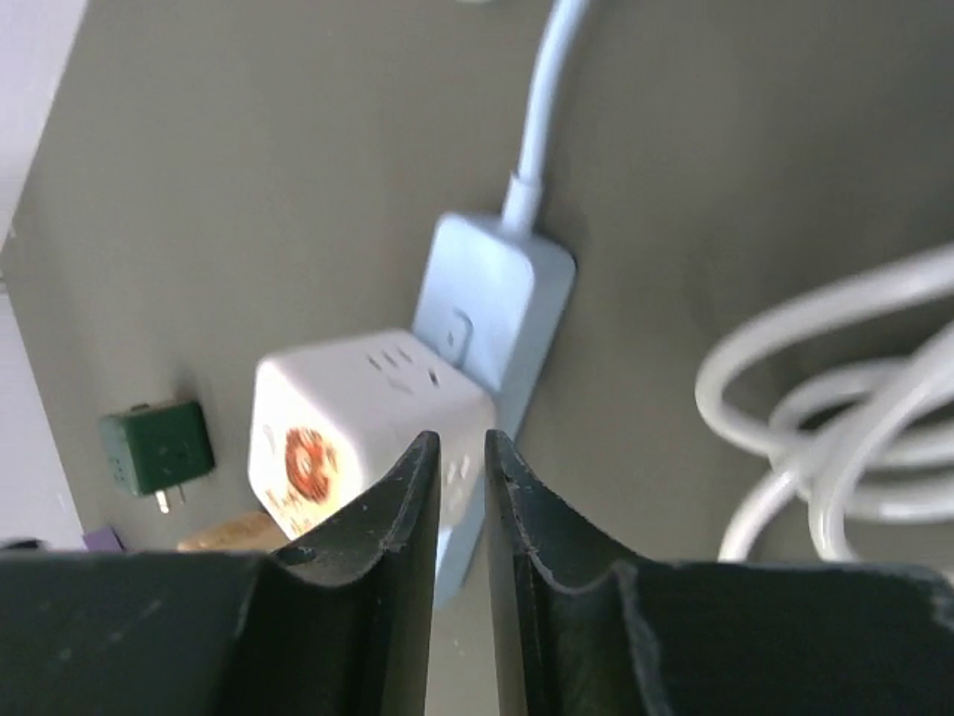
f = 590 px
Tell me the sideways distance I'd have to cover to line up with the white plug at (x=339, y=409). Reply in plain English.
Lining my fingers up with the white plug at (x=339, y=409) takes a sideways move of 34 millimetres to the left.
